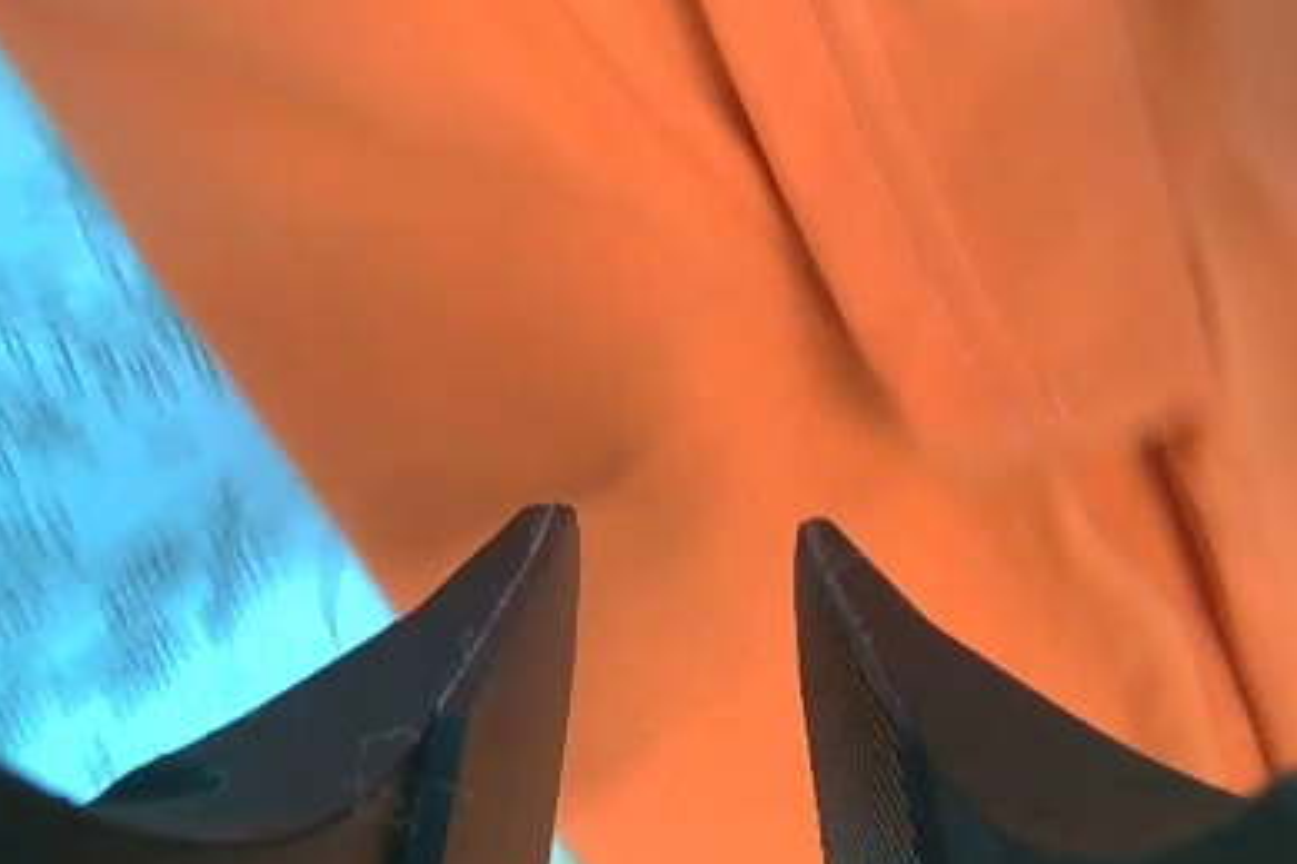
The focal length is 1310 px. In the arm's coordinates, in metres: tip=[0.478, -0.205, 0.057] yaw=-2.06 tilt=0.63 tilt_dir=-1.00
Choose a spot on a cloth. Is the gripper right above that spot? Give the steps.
Cloth: pixel (1108, 535)
Going straight down, the gripper lands at: (598, 440)
Error right in the image ~ 0.086 m
Error up in the image ~ -0.028 m
Image right, in the arm's axes = (cos(yaw), sin(yaw)) = (cos(-2.06), sin(-2.06)) = (-0.470, -0.883)
Image up, in the arm's axes = (-sin(yaw), cos(yaw)) = (0.883, -0.470)
Move = error right * image right + error up * image up = 0.086 * (-0.470, -0.883) + (-0.028) * (0.883, -0.470) = (-0.065, -0.063) m
Target = tip + move = (0.478, -0.205) + (-0.065, -0.063) = (0.413, -0.268) m
Length of the move = sqrt((-0.065)**2 + (-0.063)**2) = 0.091 m
Lined up (within 0.02 m)? 0.091 >= 0.02, so no
